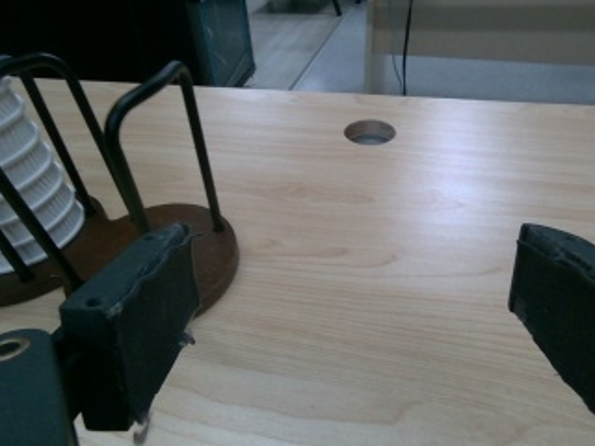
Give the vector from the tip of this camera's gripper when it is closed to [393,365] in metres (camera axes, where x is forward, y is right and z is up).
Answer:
(0.095, 0.035, -0.067)

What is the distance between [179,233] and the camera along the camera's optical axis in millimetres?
91

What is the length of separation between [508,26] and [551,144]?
1183 mm

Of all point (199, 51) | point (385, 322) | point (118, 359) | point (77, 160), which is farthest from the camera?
point (199, 51)

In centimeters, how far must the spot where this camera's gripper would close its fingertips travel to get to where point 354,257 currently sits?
15.8

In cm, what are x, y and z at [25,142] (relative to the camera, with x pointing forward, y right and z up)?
(24.3, -15.8, 4.7)

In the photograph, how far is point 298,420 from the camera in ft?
0.626

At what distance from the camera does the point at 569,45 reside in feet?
4.131

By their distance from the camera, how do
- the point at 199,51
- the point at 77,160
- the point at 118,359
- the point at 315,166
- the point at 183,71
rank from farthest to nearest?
the point at 199,51, the point at 77,160, the point at 315,166, the point at 183,71, the point at 118,359

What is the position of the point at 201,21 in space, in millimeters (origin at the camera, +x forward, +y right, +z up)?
(1505, -351, 744)

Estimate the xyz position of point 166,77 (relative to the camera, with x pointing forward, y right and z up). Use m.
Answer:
(0.181, -0.058, 0.064)

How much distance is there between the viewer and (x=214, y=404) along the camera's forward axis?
200 mm

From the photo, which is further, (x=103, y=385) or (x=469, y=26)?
(x=469, y=26)

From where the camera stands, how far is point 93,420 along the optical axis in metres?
0.070

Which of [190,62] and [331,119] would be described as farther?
[190,62]

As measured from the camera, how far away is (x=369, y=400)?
19.5cm

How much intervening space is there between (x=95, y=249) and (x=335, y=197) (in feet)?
0.566

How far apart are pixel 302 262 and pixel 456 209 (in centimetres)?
12.4

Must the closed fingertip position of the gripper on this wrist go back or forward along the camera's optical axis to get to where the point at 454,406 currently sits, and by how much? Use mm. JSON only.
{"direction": "forward", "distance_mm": 77}

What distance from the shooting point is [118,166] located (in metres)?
0.173

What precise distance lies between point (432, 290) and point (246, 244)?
0.128m

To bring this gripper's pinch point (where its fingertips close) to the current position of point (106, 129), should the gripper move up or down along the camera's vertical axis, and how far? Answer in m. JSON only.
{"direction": "up", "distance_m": 0.044}

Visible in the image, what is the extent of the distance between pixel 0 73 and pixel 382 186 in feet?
0.806

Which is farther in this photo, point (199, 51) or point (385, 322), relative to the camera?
point (199, 51)

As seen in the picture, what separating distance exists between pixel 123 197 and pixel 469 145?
296 millimetres

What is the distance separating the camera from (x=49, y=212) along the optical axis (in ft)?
0.866

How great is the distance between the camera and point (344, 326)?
22.7cm
